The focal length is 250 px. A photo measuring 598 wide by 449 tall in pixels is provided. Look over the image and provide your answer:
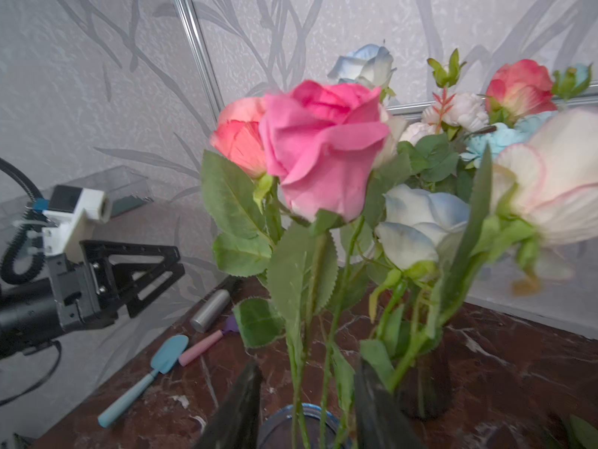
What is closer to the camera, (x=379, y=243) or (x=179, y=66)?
(x=379, y=243)

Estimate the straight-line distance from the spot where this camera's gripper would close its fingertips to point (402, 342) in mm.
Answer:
100

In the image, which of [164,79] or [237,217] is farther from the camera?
[164,79]

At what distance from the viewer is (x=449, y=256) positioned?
15.4 cm

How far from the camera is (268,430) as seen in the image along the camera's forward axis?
238 millimetres

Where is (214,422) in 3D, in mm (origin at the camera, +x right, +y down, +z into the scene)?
(-22, 49, 67)

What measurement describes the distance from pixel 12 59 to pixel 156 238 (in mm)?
418

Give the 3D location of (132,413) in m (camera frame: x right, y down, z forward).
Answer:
(-0.339, 0.359, 0.518)

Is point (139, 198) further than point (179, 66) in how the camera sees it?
No

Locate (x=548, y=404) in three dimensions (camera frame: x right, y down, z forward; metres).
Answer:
(0.385, 0.258, 0.375)

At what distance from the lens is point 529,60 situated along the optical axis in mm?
286

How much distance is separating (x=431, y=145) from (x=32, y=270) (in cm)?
42.6

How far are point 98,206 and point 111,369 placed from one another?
1.963ft

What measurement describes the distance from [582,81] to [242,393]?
0.392 meters

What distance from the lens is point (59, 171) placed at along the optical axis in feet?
1.791

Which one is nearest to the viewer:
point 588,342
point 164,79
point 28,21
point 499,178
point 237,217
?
point 499,178

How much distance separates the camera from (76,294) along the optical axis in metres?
0.227

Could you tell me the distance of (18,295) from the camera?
23.4 centimetres

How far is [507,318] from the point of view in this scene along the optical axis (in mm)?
500

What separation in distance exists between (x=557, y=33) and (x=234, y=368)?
76.2 cm

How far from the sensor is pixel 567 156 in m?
0.113

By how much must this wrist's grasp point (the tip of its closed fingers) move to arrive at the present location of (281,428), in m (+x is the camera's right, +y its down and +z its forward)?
(-0.019, 0.131, 0.146)

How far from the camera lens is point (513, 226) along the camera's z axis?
0.130m

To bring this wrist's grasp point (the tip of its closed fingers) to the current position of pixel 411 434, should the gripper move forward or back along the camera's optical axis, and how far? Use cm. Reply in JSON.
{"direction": "back", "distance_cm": 3.4}

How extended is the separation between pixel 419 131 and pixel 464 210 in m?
0.170

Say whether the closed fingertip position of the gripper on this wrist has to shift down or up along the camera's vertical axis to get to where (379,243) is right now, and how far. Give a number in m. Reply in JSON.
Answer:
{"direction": "up", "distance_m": 0.037}

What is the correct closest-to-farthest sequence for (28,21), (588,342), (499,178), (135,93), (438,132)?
1. (499,178)
2. (438,132)
3. (588,342)
4. (28,21)
5. (135,93)
